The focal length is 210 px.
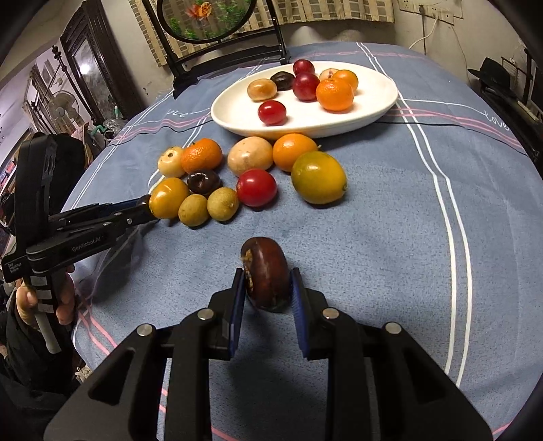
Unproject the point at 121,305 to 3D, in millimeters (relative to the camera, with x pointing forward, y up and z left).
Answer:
(145, -77, 136)

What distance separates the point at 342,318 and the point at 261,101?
12.16 inches

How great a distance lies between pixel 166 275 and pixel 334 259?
0.432ft

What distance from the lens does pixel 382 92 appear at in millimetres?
208

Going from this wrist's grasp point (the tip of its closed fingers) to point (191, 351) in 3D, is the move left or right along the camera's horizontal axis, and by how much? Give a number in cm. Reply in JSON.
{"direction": "left", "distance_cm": 2.6}

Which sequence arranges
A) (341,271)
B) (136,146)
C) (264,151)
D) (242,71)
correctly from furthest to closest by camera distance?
1. (242,71)
2. (136,146)
3. (264,151)
4. (341,271)

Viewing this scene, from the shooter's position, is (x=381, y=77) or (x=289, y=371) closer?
(x=289, y=371)

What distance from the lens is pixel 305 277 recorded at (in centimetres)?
12.8

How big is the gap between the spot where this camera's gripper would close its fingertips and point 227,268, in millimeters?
34

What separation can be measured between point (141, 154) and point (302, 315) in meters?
0.366

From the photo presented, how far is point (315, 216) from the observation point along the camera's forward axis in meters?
0.150

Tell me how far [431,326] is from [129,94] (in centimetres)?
193.2

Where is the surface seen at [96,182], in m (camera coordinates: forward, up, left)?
(0.331, 0.084, 0.372)

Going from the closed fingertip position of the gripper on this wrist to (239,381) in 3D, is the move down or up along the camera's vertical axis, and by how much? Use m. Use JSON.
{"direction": "down", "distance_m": 0.059}

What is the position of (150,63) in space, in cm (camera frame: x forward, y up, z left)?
(102.4, 117.8, 88.4)

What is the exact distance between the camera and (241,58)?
460mm

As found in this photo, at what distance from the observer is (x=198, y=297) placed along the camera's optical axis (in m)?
0.137

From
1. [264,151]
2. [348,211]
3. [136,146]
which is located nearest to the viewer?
[348,211]

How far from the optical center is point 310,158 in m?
0.143

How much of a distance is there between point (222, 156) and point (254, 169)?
0.068m

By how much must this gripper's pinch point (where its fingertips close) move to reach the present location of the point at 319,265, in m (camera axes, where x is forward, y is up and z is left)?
(0.001, 0.008, -0.032)

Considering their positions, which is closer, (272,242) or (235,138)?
(272,242)

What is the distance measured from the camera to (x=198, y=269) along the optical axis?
15.0 cm

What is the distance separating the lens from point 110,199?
0.262 m

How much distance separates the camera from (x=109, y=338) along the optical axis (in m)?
0.122

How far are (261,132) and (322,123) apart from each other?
5.7cm

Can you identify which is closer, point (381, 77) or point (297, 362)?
point (297, 362)
